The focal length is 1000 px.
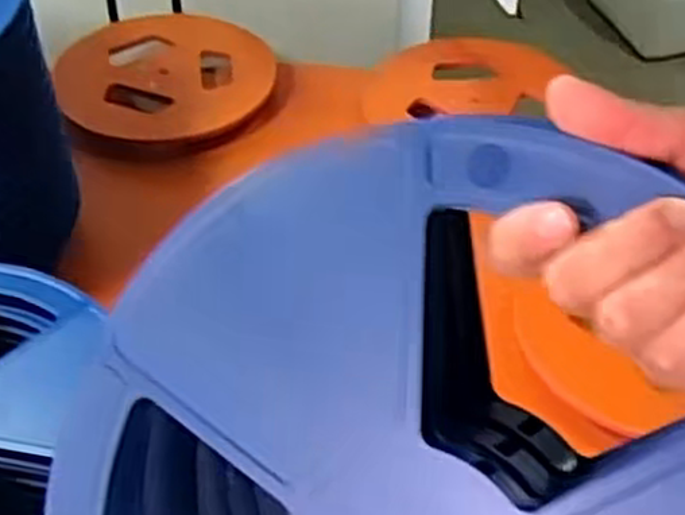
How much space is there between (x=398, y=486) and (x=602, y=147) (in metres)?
0.14

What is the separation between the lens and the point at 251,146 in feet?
3.74

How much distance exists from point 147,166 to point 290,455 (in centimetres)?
78.2

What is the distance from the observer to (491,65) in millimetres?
1231

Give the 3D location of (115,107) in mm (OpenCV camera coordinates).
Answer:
(-258, -171, 1143)

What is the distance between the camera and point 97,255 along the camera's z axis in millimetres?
1050

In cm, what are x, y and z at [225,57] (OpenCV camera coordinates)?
(-14.3, -24.5, 123.1)

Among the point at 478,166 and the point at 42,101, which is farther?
the point at 42,101

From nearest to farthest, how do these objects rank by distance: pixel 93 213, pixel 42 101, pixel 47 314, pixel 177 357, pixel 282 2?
pixel 177 357 → pixel 47 314 → pixel 42 101 → pixel 93 213 → pixel 282 2

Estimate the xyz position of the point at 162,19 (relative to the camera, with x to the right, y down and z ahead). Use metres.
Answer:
(-0.224, -0.296, 1.251)

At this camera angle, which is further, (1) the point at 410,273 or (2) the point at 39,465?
(2) the point at 39,465

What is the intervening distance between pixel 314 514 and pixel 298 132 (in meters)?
0.83

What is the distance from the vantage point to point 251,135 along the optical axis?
3.774ft

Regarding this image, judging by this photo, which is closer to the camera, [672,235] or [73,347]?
[672,235]

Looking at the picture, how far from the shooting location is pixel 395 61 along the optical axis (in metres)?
1.23

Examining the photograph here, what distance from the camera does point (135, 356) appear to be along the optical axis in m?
0.40

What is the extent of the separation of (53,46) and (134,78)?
0.593ft

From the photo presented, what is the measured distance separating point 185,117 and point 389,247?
32.44 inches

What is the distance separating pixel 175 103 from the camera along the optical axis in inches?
45.77

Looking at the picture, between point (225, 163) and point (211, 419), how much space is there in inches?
30.35

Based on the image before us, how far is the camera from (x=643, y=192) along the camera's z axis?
32.9 cm

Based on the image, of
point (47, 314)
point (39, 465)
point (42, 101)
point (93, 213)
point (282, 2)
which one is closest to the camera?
point (39, 465)

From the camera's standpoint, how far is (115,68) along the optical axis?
1.18 m
